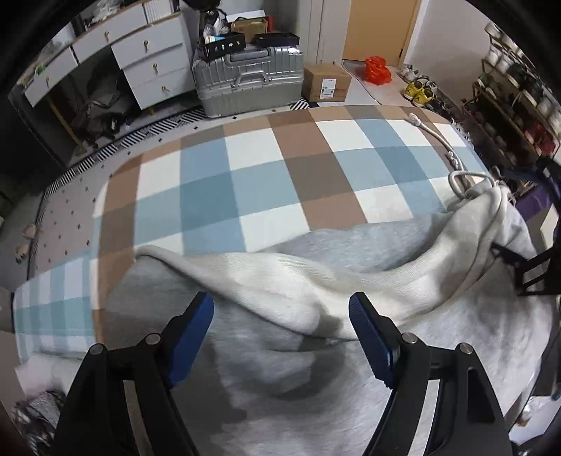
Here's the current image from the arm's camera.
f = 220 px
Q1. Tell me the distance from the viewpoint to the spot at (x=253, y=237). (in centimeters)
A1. Roughly 19.7 centimeters

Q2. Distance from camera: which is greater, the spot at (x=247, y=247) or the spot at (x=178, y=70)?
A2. The spot at (x=178, y=70)

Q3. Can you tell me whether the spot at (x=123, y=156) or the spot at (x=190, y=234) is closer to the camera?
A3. The spot at (x=190, y=234)

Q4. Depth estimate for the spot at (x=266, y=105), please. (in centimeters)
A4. Roughly 91.7 centimeters

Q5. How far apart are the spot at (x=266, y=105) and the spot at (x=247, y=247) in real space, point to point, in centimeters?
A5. Roughly 98.8 centimeters

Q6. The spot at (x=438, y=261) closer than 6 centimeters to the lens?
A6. No

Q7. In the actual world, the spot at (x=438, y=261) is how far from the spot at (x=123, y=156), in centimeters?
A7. Roughly 121.9 centimeters

